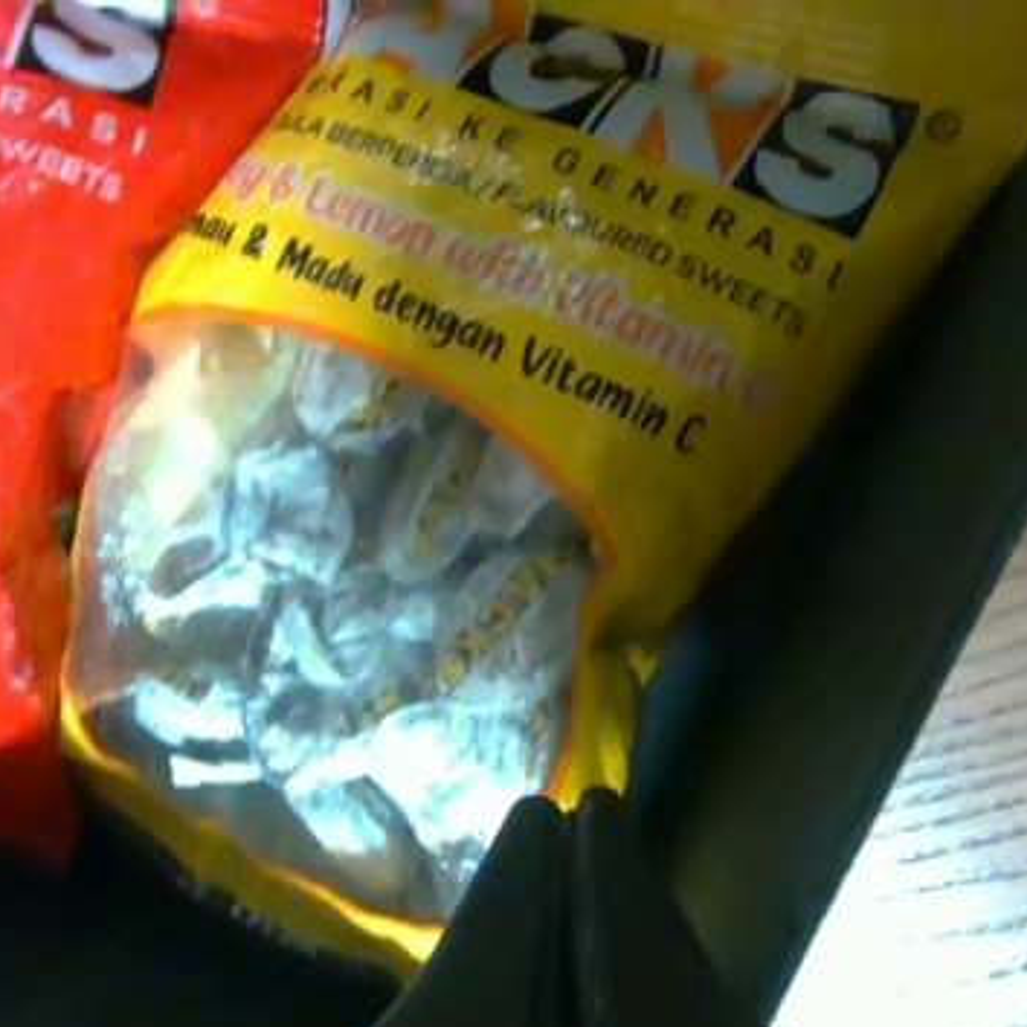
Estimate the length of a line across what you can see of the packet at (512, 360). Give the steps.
Physical span ≈ 7.4 cm
Edge pixels: (224, 179), (749, 510)
Span in pixels = √((749 − 224)² + (510 − 179)²) = 621 px
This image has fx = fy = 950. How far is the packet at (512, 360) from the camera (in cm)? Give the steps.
Distance = focal length × physical span / span in pixels = 950 × 7.4 / 621 = 11.3 cm
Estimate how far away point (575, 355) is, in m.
0.10
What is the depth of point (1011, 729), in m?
0.15
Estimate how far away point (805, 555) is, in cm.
11.7
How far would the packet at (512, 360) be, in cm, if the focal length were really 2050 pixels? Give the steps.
Distance = focal length × physical span / span in pixels = 2050 × 7.4 / 621 = 24.4 cm
